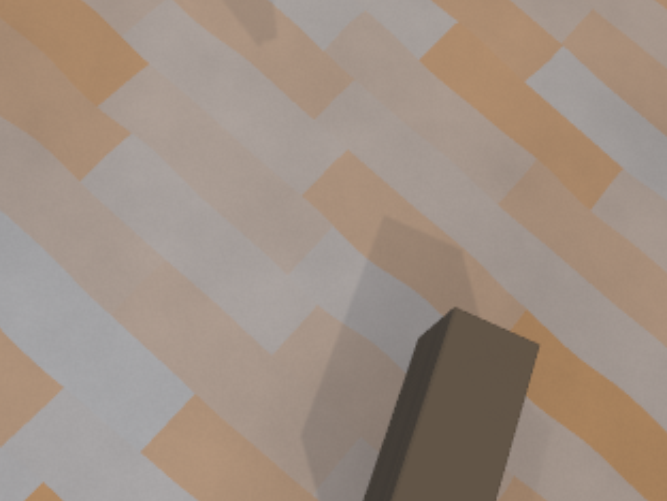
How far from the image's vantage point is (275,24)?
26.8 cm

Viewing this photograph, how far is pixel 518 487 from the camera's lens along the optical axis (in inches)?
9.08

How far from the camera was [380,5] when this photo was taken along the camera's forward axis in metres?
0.28

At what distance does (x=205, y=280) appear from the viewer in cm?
23.1

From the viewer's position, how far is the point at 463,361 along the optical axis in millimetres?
210

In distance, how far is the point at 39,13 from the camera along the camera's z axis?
25.0 centimetres

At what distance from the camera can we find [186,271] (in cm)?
23.1

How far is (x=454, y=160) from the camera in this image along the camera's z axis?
266 mm
